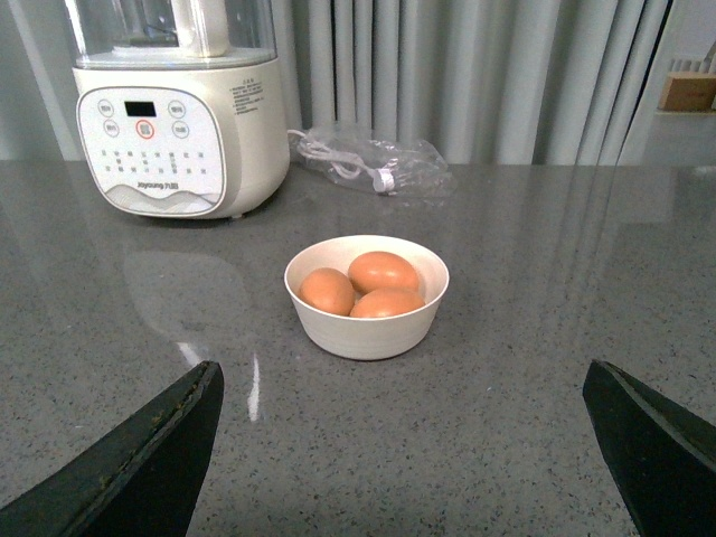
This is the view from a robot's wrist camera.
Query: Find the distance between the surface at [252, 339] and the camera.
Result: 32.7 cm.
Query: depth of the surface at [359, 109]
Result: 67.3 cm.
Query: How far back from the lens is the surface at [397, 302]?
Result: 29.1 cm.
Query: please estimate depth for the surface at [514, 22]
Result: 62.2 cm.
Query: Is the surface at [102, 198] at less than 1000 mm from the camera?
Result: Yes.
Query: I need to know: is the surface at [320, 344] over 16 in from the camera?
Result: No.
